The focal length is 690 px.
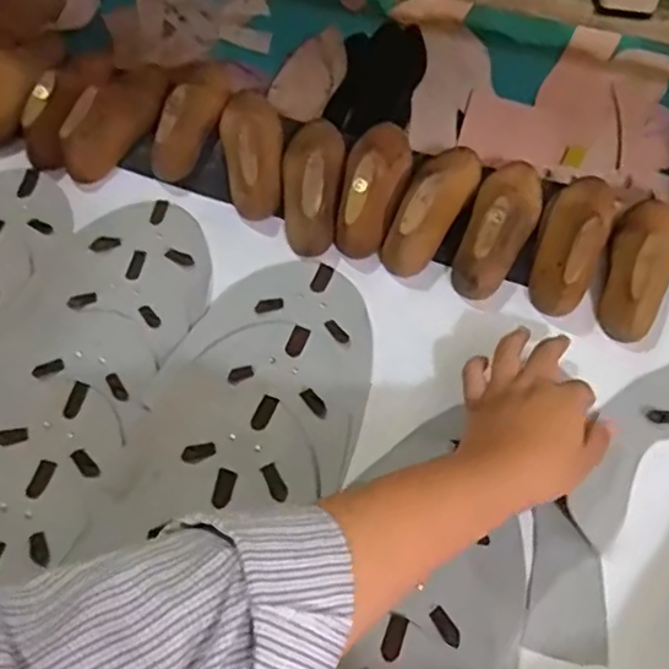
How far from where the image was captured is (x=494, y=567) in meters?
0.432

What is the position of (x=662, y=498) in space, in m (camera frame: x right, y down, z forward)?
(0.217, 0.108, 0.457)

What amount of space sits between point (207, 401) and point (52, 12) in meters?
0.619

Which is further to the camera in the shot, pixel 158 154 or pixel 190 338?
pixel 158 154

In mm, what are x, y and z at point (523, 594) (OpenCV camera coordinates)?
(117, 160, 425)

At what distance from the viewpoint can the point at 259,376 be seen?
0.504m

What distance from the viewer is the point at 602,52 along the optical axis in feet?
2.918

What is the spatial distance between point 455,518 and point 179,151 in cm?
39.1

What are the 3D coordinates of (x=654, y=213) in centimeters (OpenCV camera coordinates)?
(25.5, -9.6, 54.9)

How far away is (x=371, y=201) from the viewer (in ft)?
1.774

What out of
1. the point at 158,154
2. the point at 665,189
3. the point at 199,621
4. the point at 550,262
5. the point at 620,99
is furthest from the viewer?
the point at 620,99

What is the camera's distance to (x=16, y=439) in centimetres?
48.3

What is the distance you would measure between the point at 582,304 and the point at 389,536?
274 mm

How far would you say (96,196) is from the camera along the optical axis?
1.933 feet

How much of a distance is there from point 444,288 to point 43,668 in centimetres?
39.7

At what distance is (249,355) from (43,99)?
0.284 metres

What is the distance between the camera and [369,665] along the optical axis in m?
0.410

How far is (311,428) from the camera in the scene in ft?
1.588

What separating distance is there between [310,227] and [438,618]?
0.289 meters

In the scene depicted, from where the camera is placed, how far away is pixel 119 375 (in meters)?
0.502

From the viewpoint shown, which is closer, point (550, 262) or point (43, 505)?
point (43, 505)

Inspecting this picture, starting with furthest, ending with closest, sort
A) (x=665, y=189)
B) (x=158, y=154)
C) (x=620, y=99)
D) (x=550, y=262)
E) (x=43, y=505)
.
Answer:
(x=620, y=99)
(x=665, y=189)
(x=158, y=154)
(x=550, y=262)
(x=43, y=505)

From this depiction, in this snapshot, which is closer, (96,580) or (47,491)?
(96,580)
